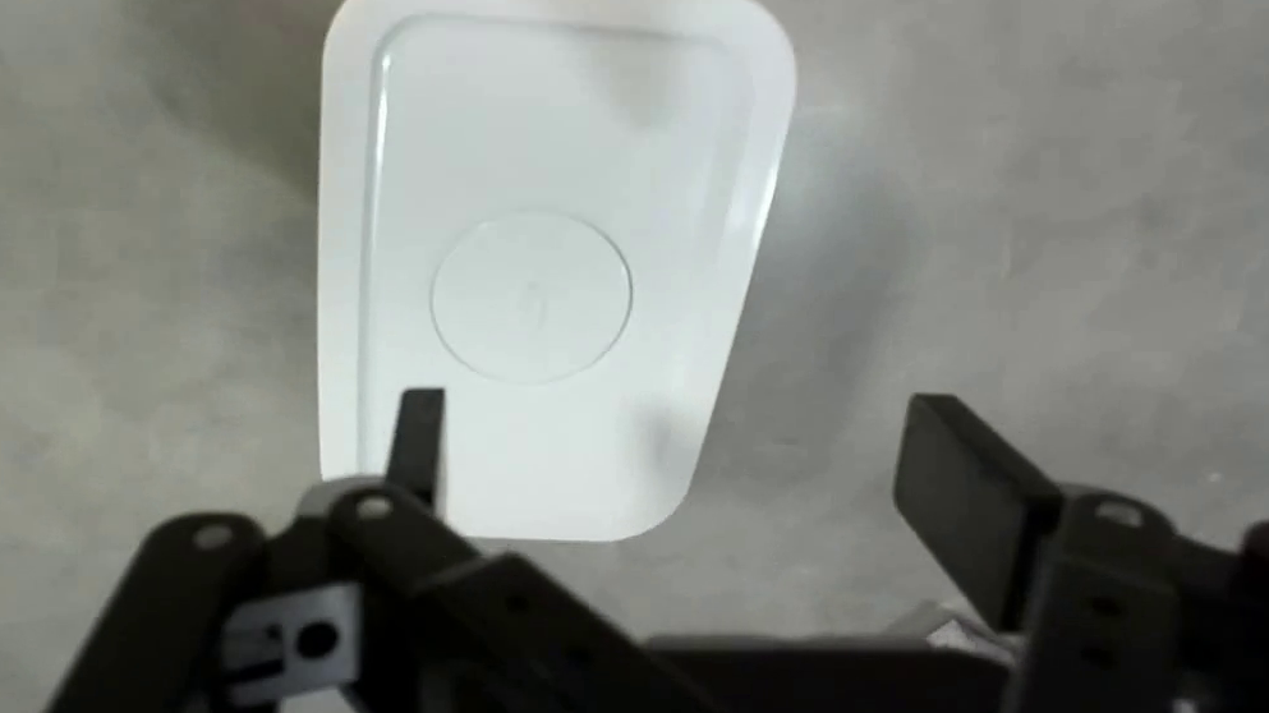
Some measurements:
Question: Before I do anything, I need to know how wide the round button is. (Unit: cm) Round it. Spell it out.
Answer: Five centimetres.

